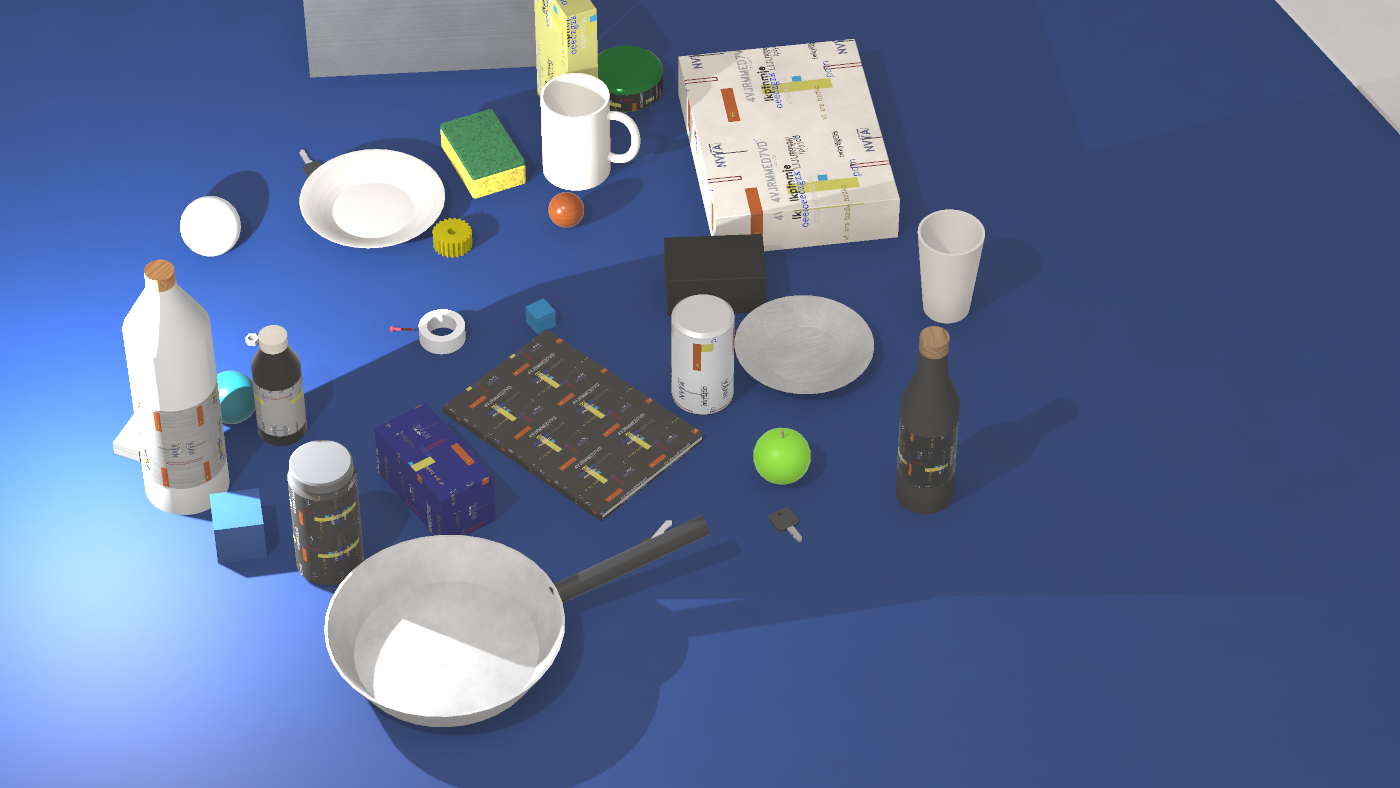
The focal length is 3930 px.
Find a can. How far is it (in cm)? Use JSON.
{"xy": [631, 77], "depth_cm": 450.8}
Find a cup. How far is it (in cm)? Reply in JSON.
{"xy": [949, 263], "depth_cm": 420.2}
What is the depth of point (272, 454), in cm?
414.0
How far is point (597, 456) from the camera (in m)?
4.13
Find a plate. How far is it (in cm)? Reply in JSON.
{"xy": [372, 198], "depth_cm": 441.0}
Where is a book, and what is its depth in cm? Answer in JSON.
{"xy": [573, 424], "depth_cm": 415.8}
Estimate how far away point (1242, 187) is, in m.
4.43
